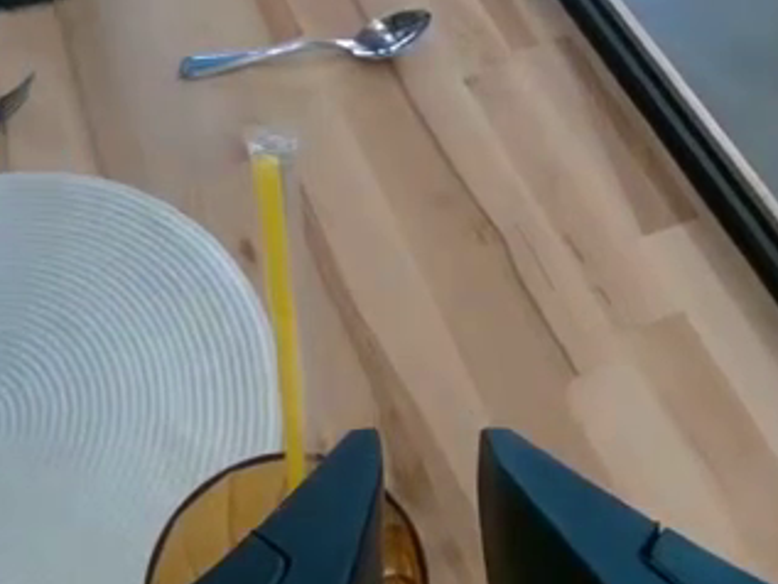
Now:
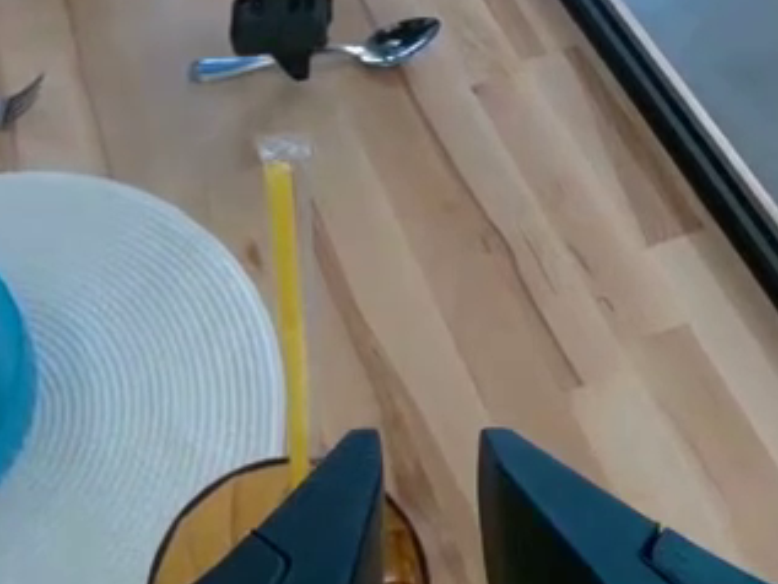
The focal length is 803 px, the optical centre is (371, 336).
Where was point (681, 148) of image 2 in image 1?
[674, 137]
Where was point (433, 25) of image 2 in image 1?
[424, 17]
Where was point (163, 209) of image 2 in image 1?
[156, 207]
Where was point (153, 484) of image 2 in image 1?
[150, 483]
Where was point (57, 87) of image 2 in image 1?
[47, 87]
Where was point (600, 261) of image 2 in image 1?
[595, 251]
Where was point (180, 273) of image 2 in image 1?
[174, 271]
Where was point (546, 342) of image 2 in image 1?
[542, 334]
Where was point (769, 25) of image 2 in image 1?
[763, 13]
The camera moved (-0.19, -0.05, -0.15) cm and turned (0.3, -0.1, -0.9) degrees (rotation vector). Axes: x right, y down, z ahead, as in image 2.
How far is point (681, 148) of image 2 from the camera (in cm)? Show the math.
Match in image 1: (674, 137)
Lens distortion: small
With the camera's turn undone = (674, 137) rotated by (-0.3, 0.1, 0.9) degrees = (678, 146)
Disparity in x = 678 - 681 = -3 px, too small to triangulate
Depth ≈ 50.9 cm
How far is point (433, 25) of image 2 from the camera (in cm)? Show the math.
Match in image 1: (424, 17)
Lens distortion: small
With the camera's turn undone = (424, 17) rotated by (-0.3, 0.1, 0.9) degrees = (430, 23)
Disparity in x = 430 - 433 = -3 px, too small to triangulate
Depth ≈ 56.5 cm
